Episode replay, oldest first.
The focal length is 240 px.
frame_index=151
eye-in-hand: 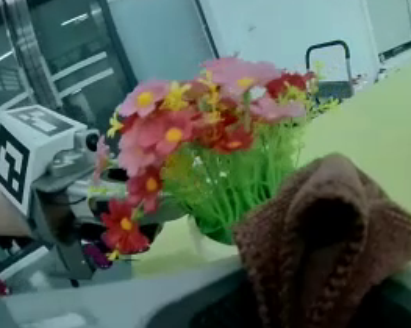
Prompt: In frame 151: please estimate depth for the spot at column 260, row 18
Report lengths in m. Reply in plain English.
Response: Around 2.27m.

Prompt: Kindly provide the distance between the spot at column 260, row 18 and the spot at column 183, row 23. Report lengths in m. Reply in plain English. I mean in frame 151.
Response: Just about 0.84m.

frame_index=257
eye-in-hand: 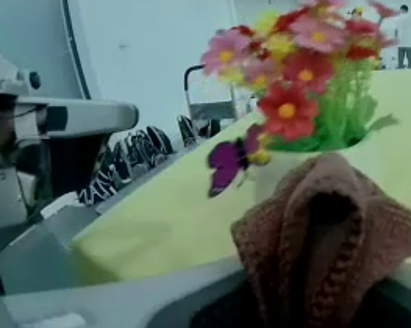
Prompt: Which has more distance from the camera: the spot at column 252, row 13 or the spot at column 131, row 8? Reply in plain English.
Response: I think the spot at column 252, row 13.

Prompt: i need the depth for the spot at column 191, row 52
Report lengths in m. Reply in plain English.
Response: Roughly 2.95m from the viewpoint.

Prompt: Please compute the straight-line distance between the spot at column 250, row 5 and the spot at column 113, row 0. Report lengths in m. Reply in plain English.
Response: They're about 2.75m apart.

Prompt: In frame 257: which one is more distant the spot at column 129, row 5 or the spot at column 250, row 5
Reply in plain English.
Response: the spot at column 250, row 5

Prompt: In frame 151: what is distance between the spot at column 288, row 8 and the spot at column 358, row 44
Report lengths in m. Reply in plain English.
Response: It's about 1.27m.

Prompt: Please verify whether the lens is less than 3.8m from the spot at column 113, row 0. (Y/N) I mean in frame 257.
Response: Y.

